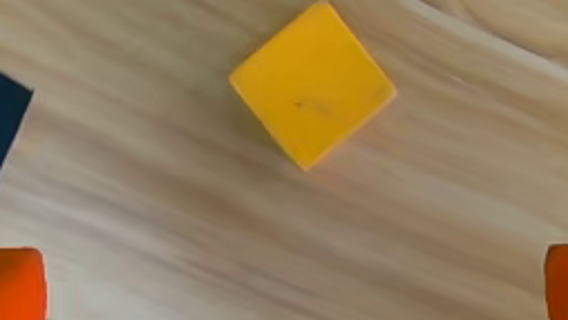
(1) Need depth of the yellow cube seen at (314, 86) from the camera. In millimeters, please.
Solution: around 279 millimeters
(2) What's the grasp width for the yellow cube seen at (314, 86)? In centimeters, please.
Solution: around 3.9 centimeters
